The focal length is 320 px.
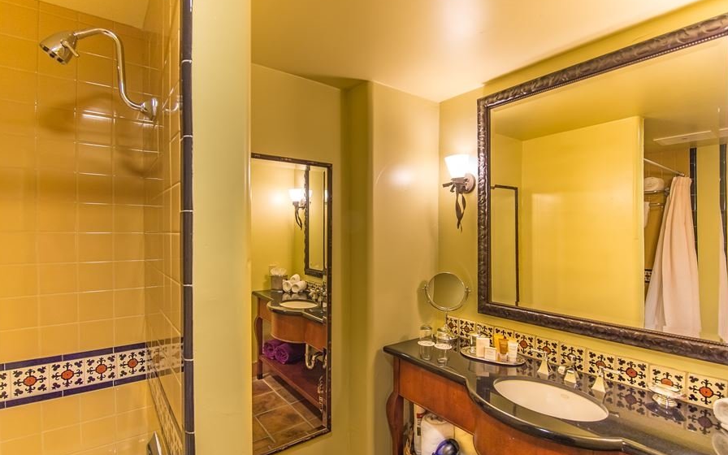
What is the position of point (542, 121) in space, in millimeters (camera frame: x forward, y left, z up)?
(1699, -900, 541)

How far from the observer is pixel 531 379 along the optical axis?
1475 mm

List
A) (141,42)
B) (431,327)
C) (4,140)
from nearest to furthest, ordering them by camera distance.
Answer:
(4,140) → (141,42) → (431,327)

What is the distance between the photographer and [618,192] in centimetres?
145

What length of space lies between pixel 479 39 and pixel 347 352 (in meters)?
1.77

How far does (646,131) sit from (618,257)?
0.52 metres

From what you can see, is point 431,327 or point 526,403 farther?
point 431,327

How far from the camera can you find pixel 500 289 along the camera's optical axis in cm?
185

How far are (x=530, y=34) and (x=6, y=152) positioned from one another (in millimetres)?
2113

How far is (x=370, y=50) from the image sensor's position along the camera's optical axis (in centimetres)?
152

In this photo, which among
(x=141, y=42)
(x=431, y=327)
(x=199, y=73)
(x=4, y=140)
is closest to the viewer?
(x=199, y=73)

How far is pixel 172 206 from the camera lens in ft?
2.62

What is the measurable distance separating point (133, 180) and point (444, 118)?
1786mm

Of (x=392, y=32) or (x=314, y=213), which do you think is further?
(x=314, y=213)

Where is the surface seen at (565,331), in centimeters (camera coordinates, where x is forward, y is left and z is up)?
(158, -93, -48)

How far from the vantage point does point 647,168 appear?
1.37m

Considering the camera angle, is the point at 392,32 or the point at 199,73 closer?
the point at 199,73

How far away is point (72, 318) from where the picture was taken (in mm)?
1226

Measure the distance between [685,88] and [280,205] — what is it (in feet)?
5.79

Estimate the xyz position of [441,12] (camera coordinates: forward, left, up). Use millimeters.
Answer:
(1267, -297, 835)

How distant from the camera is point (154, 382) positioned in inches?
46.8

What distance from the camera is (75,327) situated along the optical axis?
4.04 ft

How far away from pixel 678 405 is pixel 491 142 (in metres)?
1.35
